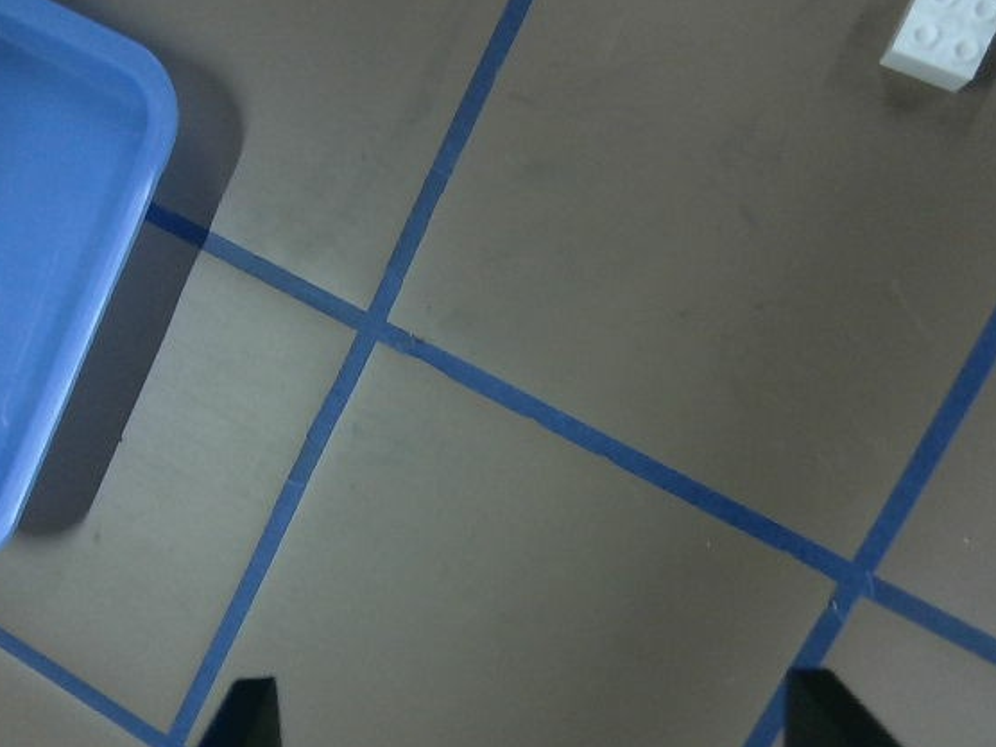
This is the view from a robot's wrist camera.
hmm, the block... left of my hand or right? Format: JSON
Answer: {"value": "right"}
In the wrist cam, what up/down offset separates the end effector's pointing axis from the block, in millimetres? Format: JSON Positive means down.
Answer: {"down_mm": -179}
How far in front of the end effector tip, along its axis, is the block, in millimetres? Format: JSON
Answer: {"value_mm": 174}
